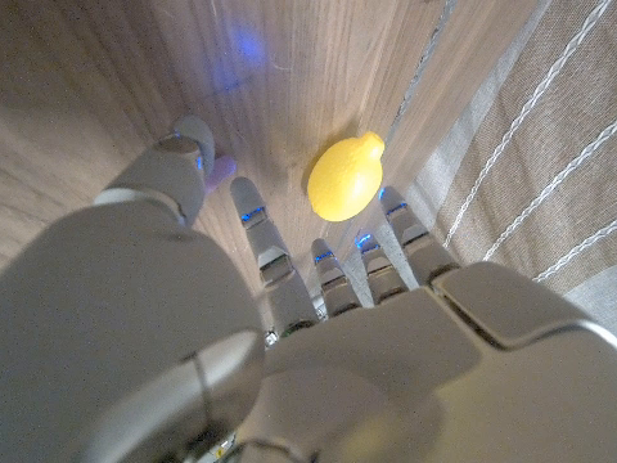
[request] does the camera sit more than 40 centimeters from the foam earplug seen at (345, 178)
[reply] Nope
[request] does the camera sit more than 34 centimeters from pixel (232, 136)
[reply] Nope
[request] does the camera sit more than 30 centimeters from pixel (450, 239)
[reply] Yep
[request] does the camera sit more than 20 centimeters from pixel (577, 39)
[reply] Yep
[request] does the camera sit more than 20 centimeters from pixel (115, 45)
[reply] Nope
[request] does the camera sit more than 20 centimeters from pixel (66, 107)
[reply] Nope
